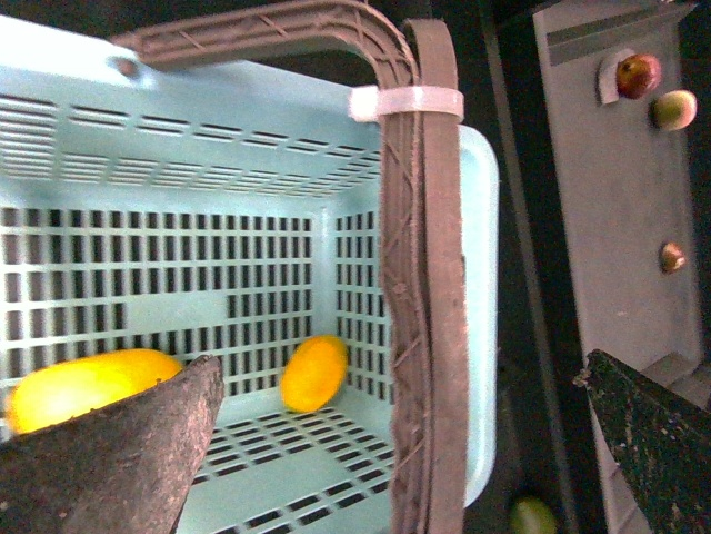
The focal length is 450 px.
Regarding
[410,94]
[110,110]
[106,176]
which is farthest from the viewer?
[106,176]

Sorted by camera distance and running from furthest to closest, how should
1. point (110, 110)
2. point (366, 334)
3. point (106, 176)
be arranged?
point (366, 334)
point (106, 176)
point (110, 110)

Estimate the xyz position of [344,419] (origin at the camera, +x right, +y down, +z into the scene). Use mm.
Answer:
(-9, 139, 420)

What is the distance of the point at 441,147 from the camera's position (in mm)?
136

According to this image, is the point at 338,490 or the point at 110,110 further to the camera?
the point at 338,490

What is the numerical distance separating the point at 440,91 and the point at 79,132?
193mm

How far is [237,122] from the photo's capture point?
9.25 inches

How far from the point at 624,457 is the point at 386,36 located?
5.11 inches

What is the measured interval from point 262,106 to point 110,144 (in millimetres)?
95

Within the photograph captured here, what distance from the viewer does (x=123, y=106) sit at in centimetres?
20.3

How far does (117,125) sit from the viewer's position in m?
0.222

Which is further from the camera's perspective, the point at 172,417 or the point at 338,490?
the point at 338,490

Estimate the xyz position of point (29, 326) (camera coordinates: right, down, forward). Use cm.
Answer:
(-23.4, 3.8, 31.5)

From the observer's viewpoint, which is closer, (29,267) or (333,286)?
(29,267)

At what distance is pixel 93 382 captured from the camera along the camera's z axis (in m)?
0.310

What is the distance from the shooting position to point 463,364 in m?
0.140

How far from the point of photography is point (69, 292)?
330mm

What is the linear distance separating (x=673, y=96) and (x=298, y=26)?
43.54 inches

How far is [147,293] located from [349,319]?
185mm

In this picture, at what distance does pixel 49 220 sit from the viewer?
31.9 centimetres

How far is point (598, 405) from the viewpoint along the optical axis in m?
0.102

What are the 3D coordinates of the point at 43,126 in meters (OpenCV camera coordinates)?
(-0.153, -0.072, 0.215)

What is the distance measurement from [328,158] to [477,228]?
0.118 m
